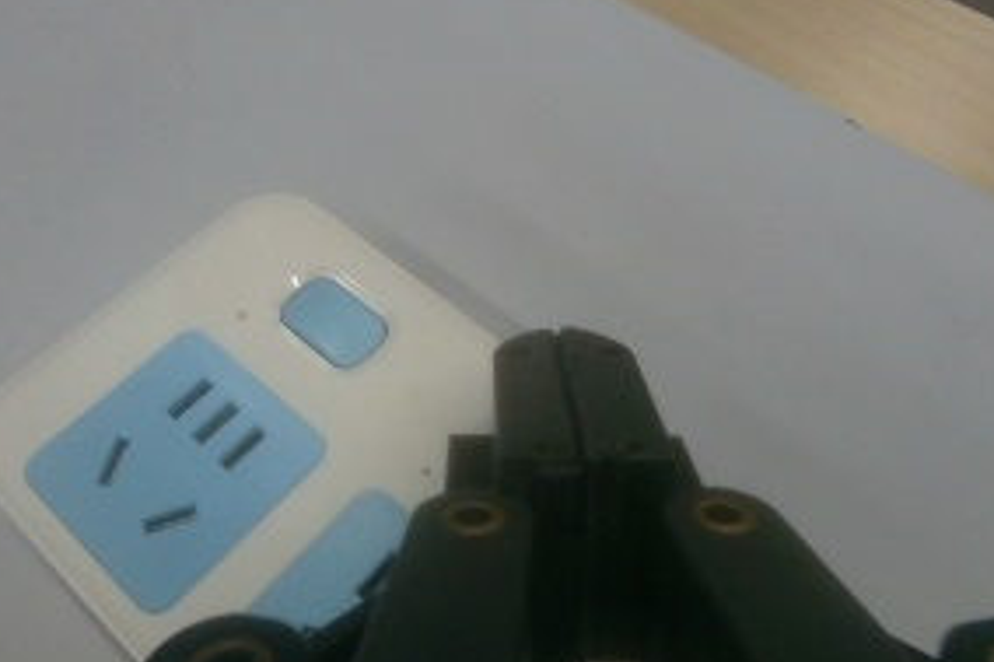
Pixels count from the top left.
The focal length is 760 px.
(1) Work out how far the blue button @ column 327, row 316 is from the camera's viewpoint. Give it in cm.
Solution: approx. 12.9 cm
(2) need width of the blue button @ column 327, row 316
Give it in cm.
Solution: approx. 1.1 cm
